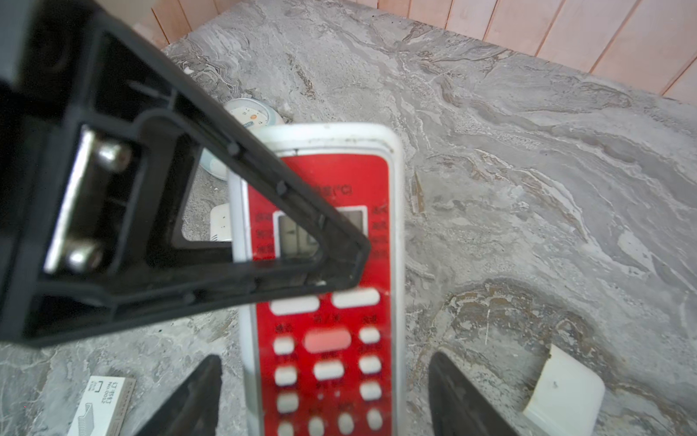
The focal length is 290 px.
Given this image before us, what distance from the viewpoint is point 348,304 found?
9.2 cm

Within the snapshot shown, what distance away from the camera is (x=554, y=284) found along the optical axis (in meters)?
0.263

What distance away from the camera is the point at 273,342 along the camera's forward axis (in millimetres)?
90

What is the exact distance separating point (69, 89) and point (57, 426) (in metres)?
0.298

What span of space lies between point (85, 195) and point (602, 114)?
1.538 feet

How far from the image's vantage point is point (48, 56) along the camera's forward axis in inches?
1.75

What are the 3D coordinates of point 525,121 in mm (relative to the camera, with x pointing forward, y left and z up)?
(356, -205, 107)

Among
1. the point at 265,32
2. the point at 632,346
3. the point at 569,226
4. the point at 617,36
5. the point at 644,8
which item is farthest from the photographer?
the point at 265,32

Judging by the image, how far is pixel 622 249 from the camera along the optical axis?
0.277 meters

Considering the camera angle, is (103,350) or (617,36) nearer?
(103,350)

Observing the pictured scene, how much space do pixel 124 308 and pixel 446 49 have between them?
49.0cm

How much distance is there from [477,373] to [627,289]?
143 millimetres

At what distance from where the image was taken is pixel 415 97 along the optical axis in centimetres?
38.5

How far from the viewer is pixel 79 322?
62mm

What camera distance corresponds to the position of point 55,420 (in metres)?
0.217

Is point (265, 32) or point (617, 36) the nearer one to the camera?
point (617, 36)

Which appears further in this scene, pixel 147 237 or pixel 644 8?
pixel 644 8

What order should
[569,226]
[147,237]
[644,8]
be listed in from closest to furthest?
[147,237], [569,226], [644,8]

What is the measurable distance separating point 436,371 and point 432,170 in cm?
26.0

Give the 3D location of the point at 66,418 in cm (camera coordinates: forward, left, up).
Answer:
(21.8, 22.3, -14.8)

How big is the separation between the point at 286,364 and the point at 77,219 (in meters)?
0.066

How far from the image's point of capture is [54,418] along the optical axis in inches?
8.59

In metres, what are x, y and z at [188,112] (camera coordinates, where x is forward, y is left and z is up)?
(0.065, 0.038, 0.024)
